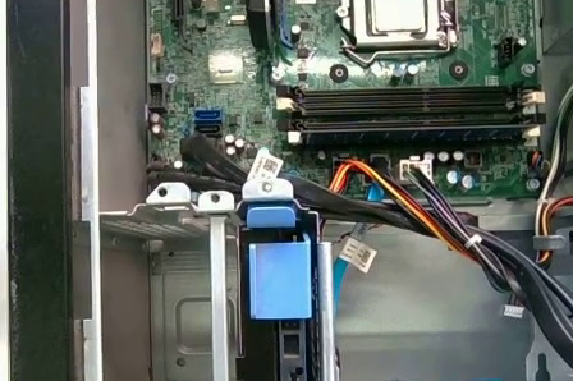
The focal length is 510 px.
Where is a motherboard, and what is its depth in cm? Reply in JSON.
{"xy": [320, 53], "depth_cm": 31.6}
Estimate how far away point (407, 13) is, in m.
0.312
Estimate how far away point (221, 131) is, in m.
0.313
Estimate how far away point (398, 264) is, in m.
0.330
